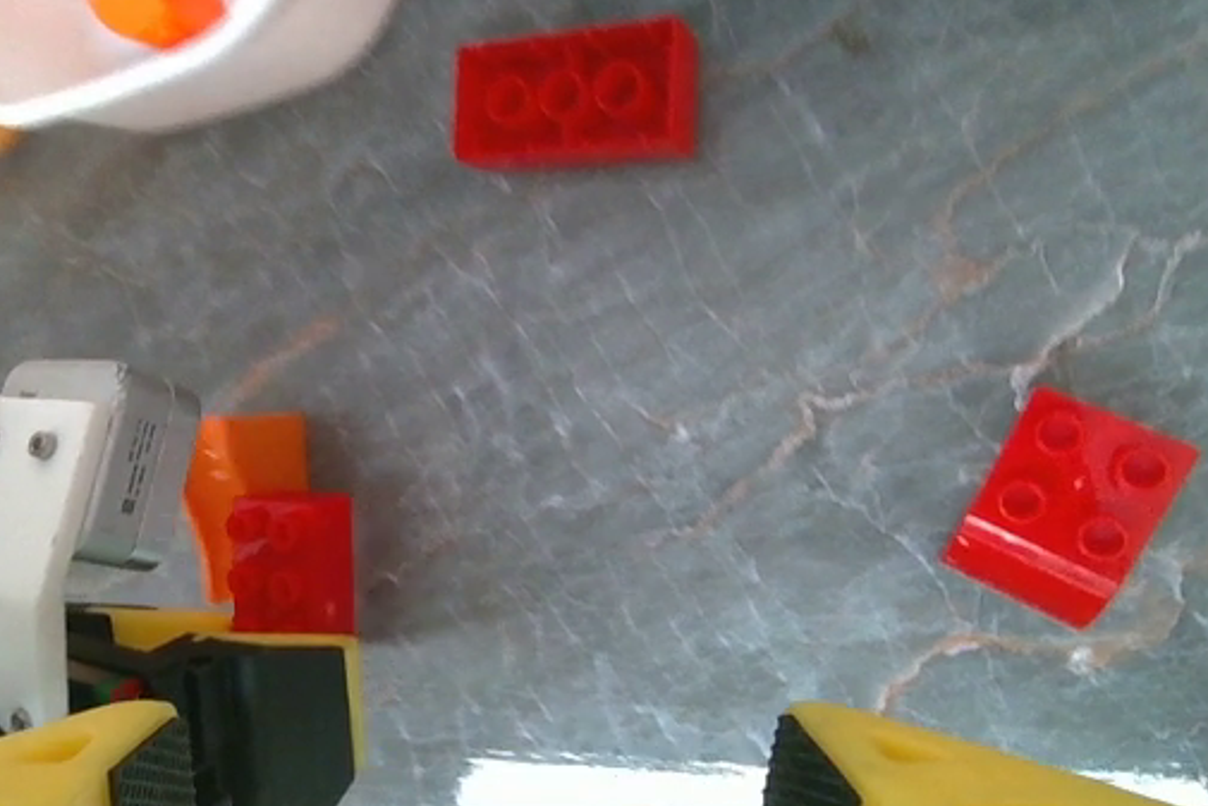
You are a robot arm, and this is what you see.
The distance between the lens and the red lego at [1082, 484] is 7.6 inches.
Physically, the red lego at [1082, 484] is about 1.7 inches in length.
